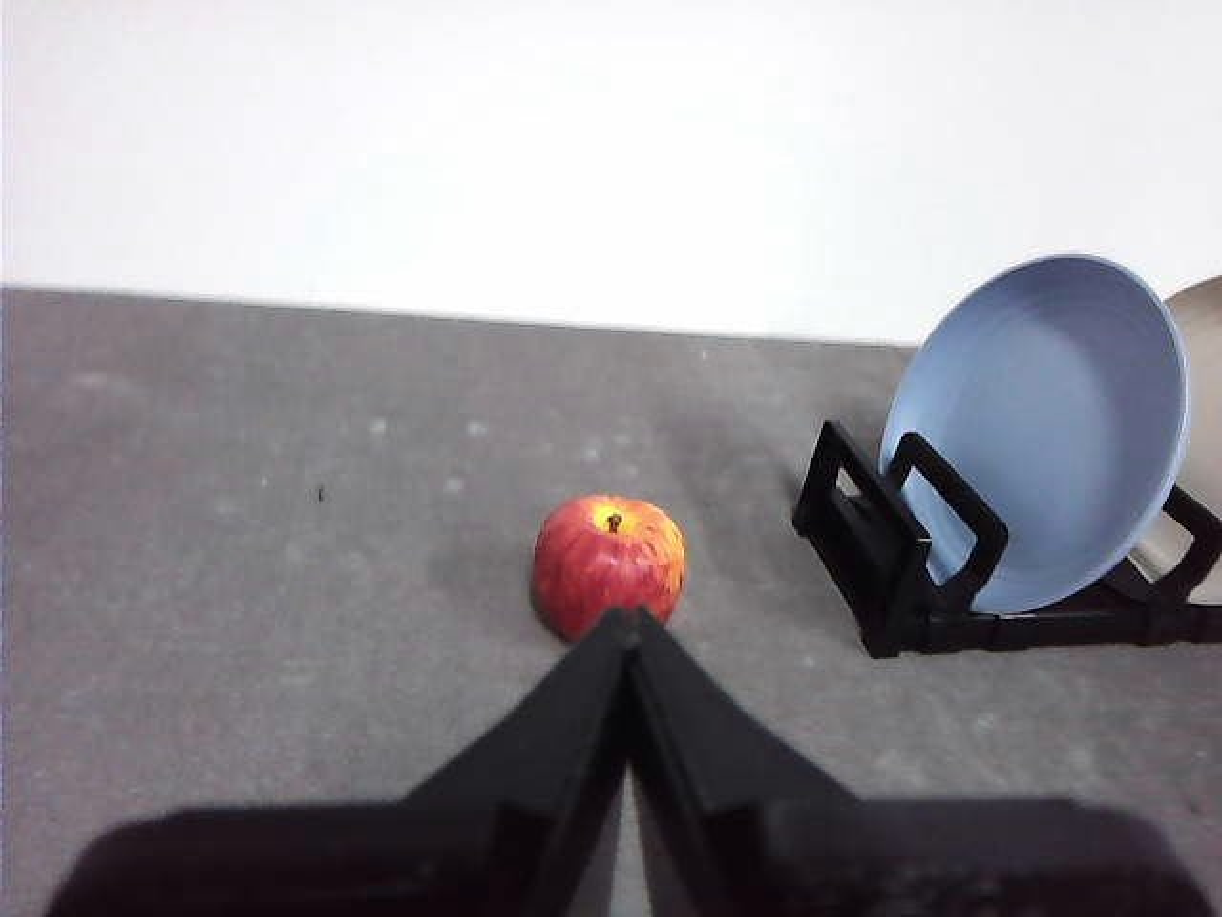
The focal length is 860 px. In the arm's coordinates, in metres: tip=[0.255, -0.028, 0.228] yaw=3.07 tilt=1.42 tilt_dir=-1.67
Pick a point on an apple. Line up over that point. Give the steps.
Apple: at (611, 562)
Spot straight below the gripper: below the image
Gap right in the image: about 0.018 m
Gap up in the image: about 0.231 m
Image right, in the arm's axes = (cos(yaw), sin(yaw)) = (cos(3.07), sin(3.07)) = (-0.997, 0.072)
Image up, in the arm's axes = (-sin(yaw), cos(yaw)) = (-0.072, -0.997)
Move = gap right * image right + gap up * image up = 0.018 * (-0.997, 0.072) + 0.231 * (-0.072, -0.997) = (-0.035, -0.229) m
New position = tip + move = (0.255, -0.028) + (-0.035, -0.229) = (0.220, -0.257) m
Length of the move = sqrt((-0.035)^2 + (-0.229)^2) = 0.232 m
Already lined up (within 0.02 m)? 0.232 >= 0.02, so no
